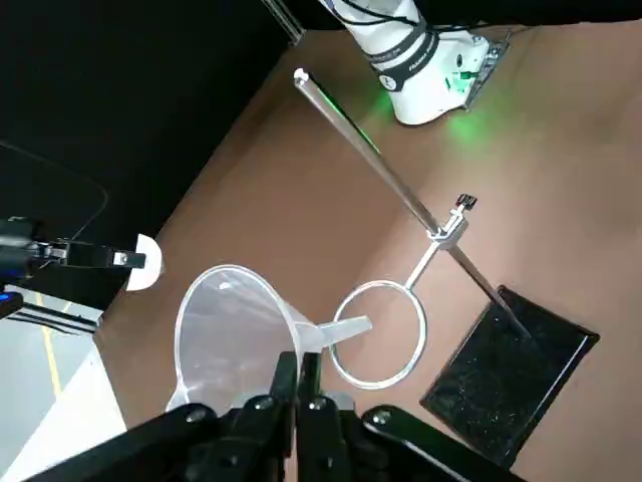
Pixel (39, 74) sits 92.3cm from the camera.
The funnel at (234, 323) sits 21.9cm from the camera.
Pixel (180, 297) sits 104.1cm from the camera.
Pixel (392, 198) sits 75.7cm from the camera.
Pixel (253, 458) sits 8.3cm from the camera.
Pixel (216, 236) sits 105.9cm from the camera.
